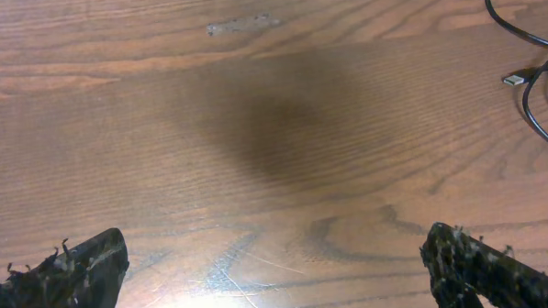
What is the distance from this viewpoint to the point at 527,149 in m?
0.318

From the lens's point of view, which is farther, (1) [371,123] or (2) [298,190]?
(1) [371,123]

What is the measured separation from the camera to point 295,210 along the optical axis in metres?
0.286

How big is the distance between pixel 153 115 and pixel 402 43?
28.6cm

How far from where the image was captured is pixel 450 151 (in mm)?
312

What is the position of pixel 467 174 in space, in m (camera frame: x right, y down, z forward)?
(0.198, 0.021, 0.307)

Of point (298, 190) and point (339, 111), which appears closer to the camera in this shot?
point (298, 190)

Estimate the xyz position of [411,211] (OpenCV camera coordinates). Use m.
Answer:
(0.135, 0.056, 0.294)

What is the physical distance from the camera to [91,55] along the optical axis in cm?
31.2

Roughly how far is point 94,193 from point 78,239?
43mm

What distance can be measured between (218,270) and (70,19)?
314 mm

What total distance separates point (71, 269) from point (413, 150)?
1.013ft

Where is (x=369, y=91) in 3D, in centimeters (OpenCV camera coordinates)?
(10.3, -6.8, 32.2)

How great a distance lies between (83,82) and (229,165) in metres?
0.178

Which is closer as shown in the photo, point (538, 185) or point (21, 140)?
point (21, 140)

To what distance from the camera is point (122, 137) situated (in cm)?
29.3

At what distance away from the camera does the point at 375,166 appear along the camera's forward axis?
30.2 centimetres

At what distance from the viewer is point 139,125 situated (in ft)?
0.974

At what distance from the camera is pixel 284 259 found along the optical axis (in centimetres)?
27.5

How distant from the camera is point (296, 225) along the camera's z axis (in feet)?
0.929

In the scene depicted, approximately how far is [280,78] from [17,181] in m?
0.275
